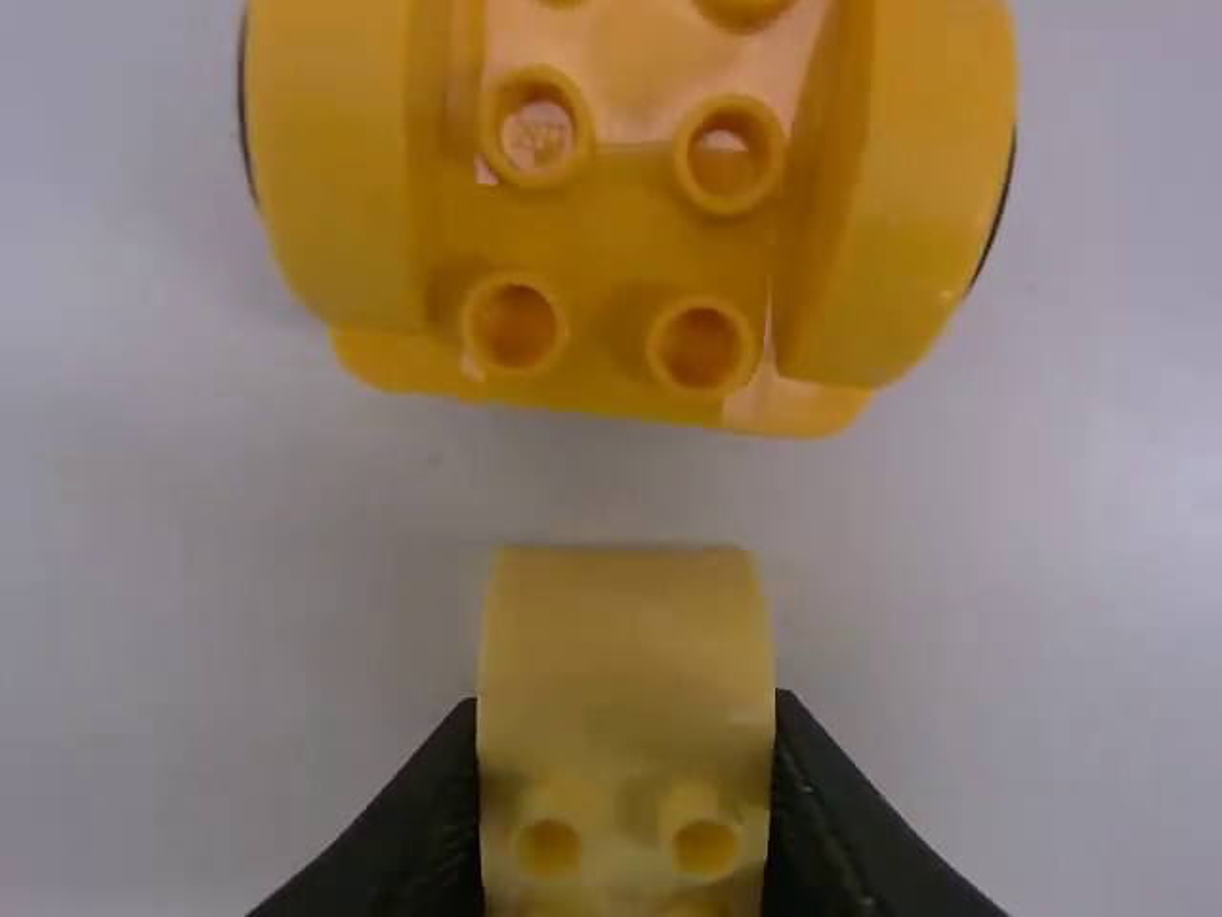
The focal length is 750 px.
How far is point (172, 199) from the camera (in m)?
0.08
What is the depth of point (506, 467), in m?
0.09
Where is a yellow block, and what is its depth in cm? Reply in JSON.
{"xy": [629, 698], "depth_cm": 7.7}
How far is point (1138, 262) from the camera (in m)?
0.09
